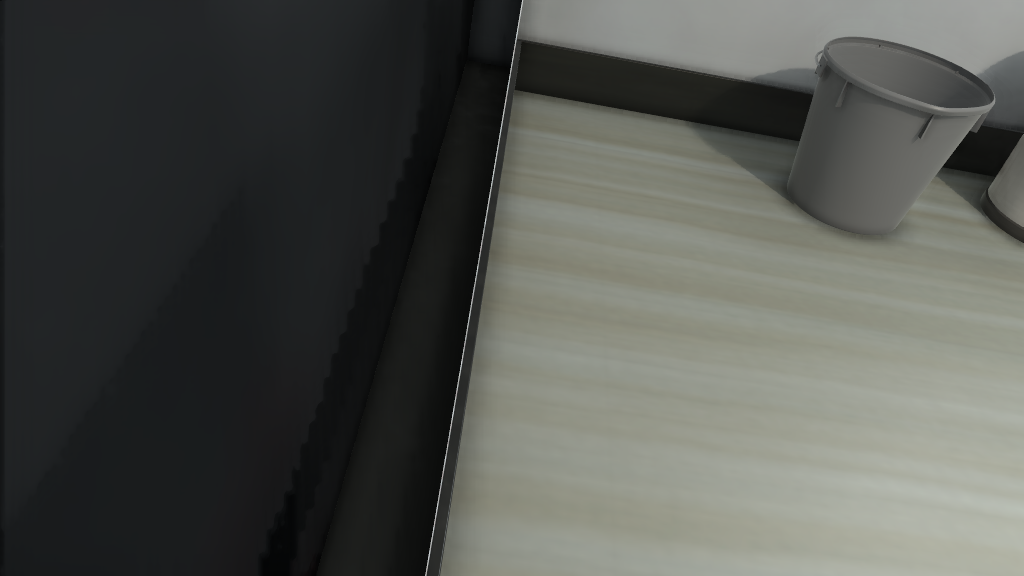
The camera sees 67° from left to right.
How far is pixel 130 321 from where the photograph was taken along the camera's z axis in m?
0.23

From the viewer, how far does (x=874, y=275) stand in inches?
49.81

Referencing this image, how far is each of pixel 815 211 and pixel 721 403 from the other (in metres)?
0.56

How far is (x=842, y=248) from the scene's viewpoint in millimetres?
1316

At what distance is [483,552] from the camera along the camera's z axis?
0.75 meters

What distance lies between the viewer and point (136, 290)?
0.760 ft

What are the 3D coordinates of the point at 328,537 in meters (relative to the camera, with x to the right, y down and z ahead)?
(-0.176, 0.239, 0.740)

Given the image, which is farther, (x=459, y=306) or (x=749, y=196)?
(x=749, y=196)

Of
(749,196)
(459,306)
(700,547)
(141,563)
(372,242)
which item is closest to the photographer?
(141,563)

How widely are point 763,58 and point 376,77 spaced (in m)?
1.17

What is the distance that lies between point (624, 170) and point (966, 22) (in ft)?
2.38

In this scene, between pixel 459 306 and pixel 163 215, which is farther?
pixel 459 306

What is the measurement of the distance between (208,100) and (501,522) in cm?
60.9

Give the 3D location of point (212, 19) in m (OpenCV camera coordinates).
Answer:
(-0.099, -0.089, 0.255)

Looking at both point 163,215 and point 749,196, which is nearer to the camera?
point 163,215

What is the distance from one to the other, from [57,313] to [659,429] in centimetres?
80.1

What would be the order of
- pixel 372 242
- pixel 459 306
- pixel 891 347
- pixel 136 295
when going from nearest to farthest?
pixel 136 295 < pixel 372 242 < pixel 459 306 < pixel 891 347

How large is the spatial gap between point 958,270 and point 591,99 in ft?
2.48

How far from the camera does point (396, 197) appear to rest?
83.7 centimetres

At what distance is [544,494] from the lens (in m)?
0.82

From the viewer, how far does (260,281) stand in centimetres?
36.4

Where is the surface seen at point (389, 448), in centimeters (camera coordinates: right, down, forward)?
(-13.2, 17.4, 83.4)

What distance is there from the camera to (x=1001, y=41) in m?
1.49
